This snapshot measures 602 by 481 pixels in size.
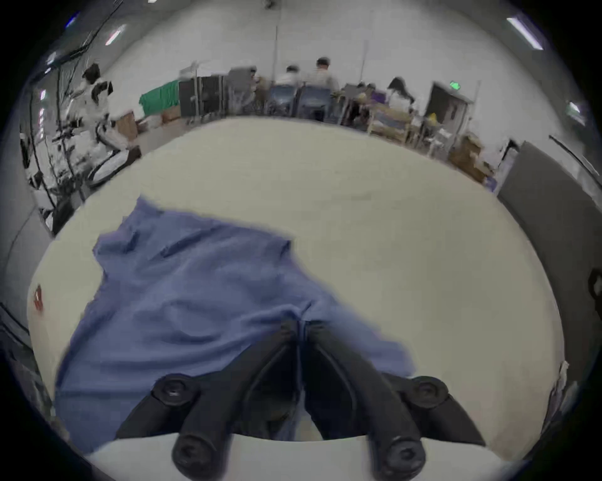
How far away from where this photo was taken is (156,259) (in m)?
0.160

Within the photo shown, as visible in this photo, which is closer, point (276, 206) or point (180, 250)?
point (180, 250)

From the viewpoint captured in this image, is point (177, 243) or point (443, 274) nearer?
point (177, 243)

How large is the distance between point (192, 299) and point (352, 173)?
44.0 cm

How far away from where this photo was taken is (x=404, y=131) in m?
1.935

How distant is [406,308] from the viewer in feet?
0.632

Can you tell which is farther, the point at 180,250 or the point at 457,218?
the point at 457,218

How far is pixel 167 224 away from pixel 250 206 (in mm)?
141

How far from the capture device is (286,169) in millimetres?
404

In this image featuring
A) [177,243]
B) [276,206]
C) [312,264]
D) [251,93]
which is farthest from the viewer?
[251,93]

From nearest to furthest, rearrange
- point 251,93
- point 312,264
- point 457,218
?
point 312,264 → point 457,218 → point 251,93

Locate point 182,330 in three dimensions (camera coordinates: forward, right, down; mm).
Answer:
(116, -100, 75)

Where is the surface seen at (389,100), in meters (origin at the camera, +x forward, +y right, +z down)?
(1.678, 1.171, -1.858)

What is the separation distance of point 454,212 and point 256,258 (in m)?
0.544

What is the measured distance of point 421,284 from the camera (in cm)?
21.9

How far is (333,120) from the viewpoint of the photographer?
280.1 centimetres

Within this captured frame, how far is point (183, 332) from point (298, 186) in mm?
318

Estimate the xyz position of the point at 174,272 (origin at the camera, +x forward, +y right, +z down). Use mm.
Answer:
(154, -133, 33)

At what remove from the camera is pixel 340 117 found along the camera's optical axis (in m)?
2.616

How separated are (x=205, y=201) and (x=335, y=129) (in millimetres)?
869

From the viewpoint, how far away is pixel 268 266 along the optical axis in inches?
6.71

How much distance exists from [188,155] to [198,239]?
1.450ft

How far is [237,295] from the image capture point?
14.8 cm
